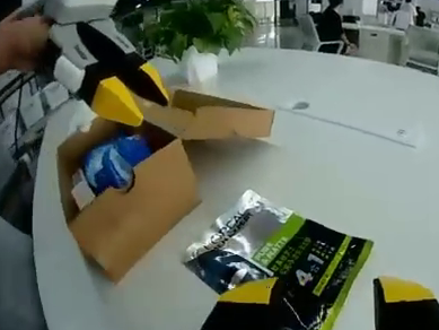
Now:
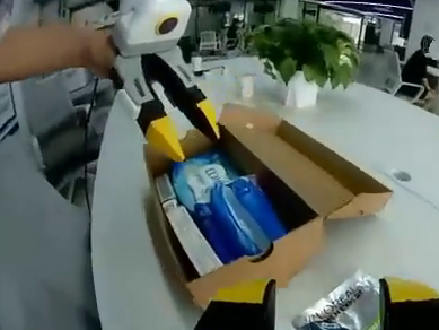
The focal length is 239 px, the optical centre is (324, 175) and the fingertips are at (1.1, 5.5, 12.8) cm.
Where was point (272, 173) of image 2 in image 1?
[151, 124]
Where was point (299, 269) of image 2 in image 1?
[191, 208]
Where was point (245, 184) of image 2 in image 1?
[128, 141]
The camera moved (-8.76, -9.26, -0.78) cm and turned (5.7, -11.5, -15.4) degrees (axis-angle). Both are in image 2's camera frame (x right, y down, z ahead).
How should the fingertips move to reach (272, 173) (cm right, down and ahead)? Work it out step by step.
In image 1: (151, 124)
Lens distortion: too large to triangulate
Depth by eye ~ 30.2 cm
Right of the camera = (x - centre x) * depth / focal length = (272 - 324) * 30.2 / 239 = -6.6 cm
Down from the camera = (y - centre y) * depth / focal length = (173 - 175) * 30.2 / 239 = -0.3 cm
Offset = (right, down, depth) - fingertips = (-6.6, -0.3, 30.2) - (1.1, 5.5, 12.8) = (-7.7, -5.8, 17.4) cm
Between the fingers? no
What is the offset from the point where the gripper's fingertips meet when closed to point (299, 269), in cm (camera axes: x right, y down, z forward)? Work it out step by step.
In image 1: (191, 208)
Lens distortion: too large to triangulate
Depth by eye ~ 27.5 cm
Right of the camera ~ -3.1 cm
Down from the camera ~ 11.4 cm
Offset = (right, down, depth) - fingertips = (-3.1, 11.4, 27.5) - (1.1, 5.5, 12.8) = (-4.2, 5.9, 14.7) cm
Between the fingers? no
